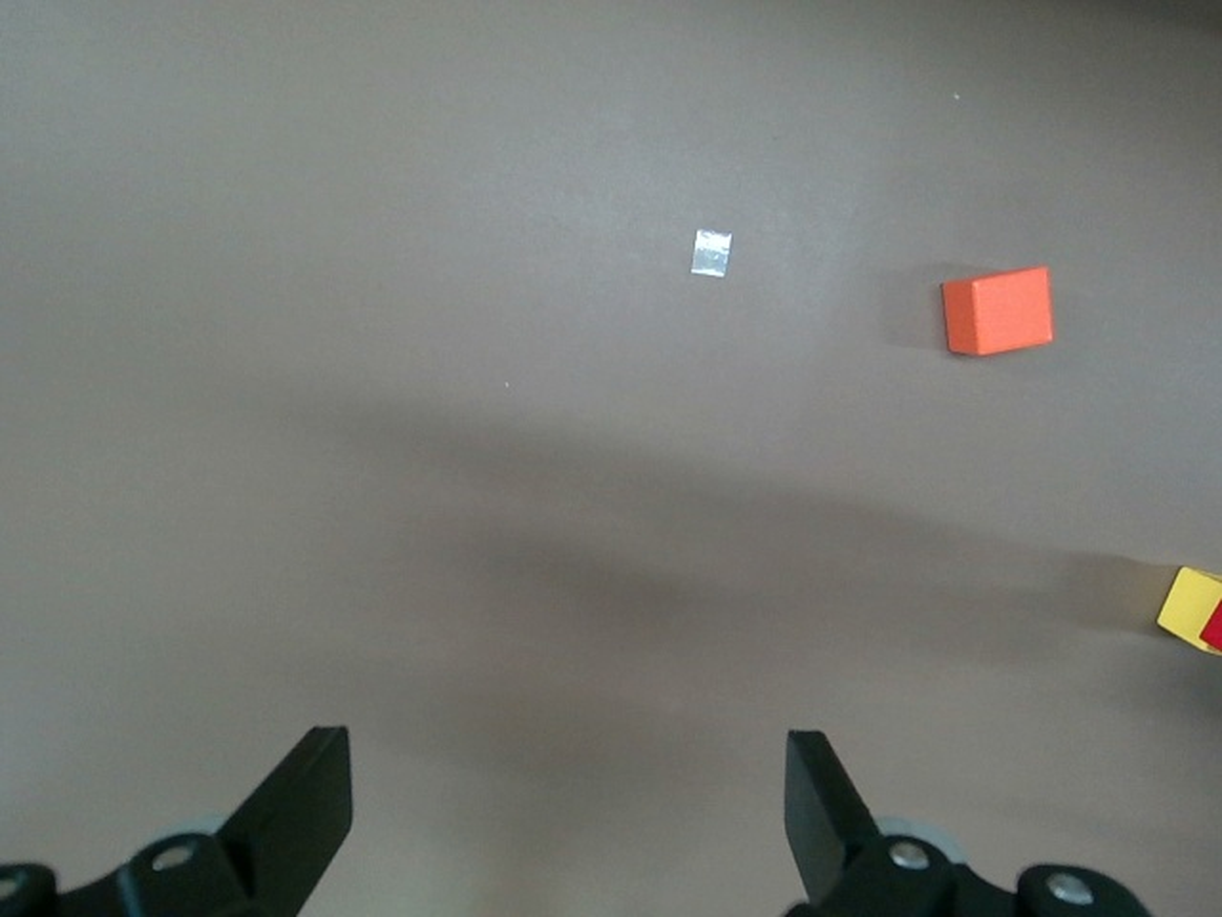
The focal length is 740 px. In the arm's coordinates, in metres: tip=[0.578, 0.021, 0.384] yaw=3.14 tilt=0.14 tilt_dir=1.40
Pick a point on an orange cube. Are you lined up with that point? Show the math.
Orange cube: pixel (999, 314)
Going straight down, the gripper lands at: (615, 431)
Error right in the picture ≈ 0.253 m
Error up in the picture ≈ 0.081 m
Picture right, in the arm's axes = (cos(yaw), sin(yaw)) = (cos(3.14), sin(3.14)) = (-1.000, 0.002)
Picture up, in the arm's axes = (-sin(yaw), cos(yaw)) = (-0.002, -1.000)
Move = error right × picture right + error up × picture up = 0.253 × (-1.000, 0.002) + 0.081 × (-0.002, -1.000) = (-0.253, -0.080) m
Goal = tip + move = (0.578, 0.021) + (-0.253, -0.080) = (0.325, -0.059) m
Distance to move = √((-0.253)² + (-0.080)²) = 0.265 m
Lined up (within 0.02 m)? 0.265 ≥ 0.02, so no
